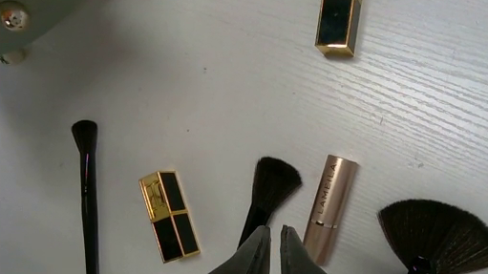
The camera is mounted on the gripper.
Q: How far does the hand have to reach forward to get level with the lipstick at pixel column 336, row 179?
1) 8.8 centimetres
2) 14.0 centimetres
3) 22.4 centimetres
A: 1
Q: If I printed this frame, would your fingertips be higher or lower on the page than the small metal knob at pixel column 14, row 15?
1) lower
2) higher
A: 1
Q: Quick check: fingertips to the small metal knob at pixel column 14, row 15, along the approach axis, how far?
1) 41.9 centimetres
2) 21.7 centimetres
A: 2
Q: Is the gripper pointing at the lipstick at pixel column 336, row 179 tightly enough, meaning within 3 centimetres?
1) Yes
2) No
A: 2
